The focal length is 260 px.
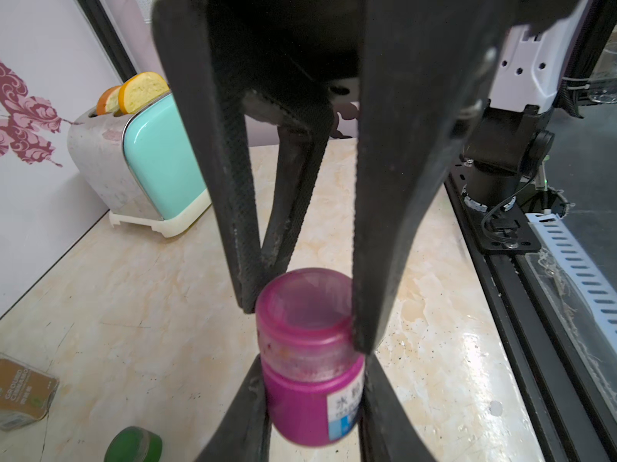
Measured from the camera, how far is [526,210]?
1.284 ft

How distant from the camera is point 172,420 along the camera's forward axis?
0.911ft

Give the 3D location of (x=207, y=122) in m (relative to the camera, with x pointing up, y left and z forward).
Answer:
(0.025, 0.025, 0.063)

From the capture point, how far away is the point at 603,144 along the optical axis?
0.46 meters

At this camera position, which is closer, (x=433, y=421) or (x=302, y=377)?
(x=302, y=377)

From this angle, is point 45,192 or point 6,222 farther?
point 45,192

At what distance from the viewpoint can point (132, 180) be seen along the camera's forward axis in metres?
0.41

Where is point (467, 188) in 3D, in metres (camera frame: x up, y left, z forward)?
(0.063, -0.249, 0.400)

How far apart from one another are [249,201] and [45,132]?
0.69 m

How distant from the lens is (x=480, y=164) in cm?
36.7

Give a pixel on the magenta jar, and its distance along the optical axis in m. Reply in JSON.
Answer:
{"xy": [305, 412], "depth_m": 0.070}

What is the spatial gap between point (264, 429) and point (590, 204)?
53.0 centimetres

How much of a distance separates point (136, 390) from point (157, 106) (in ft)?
1.24

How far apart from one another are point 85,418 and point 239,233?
36.8 centimetres

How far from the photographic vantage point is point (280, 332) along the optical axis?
68mm

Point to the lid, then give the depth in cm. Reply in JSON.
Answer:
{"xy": [304, 312], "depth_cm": 7.2}

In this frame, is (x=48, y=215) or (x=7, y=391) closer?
(x=7, y=391)

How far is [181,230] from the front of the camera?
0.47 m

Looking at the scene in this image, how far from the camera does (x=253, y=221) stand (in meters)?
0.08
